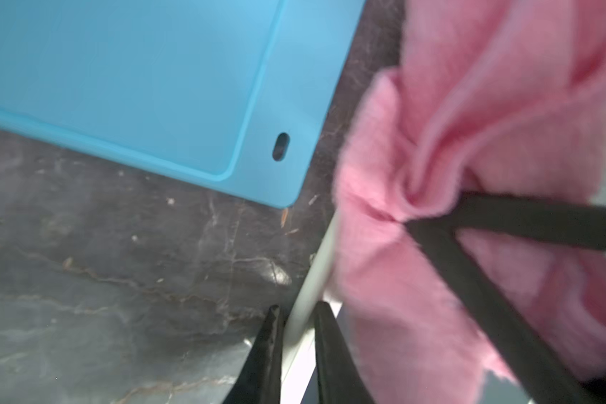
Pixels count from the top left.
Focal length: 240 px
Operator: State whether the pink cloth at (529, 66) appears left or right of the gripper.
Robot: right
Operator: Ignoring left-right and up-down, how far ahead of the fingers along the approach axis is the pink cloth (inches)? Number only.
Robot: 0.2
Operator: Estimate the vertical offset, in the tool frame, from the end-effector axis to the pink cloth. [inches] Number only. Count down as positive.
Robot: -3.4
